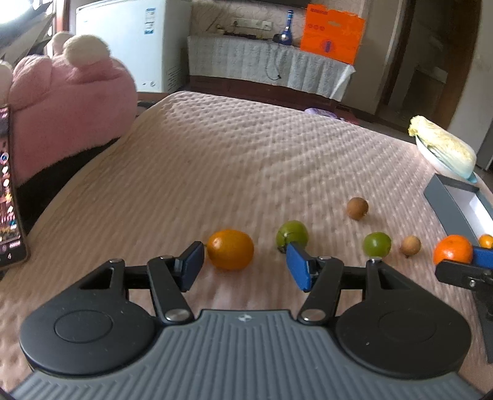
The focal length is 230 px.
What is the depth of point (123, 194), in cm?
21.0
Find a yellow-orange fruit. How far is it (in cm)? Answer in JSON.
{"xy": [230, 249], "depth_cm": 16.1}
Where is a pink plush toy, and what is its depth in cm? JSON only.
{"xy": [71, 101], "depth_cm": 17.9}
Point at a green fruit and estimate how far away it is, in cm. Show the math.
Location: (291, 234)
Edges: (275, 240), (307, 231)
Span in the image = √((307 − 275)² + (240 − 231)²) = 33 px
True span ≈ 2.8 cm
Distance = focal length × true span ÷ span in the image = 230 × 2.8 ÷ 33 = 19.5 cm
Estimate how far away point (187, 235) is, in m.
0.188
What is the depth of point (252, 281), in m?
0.166
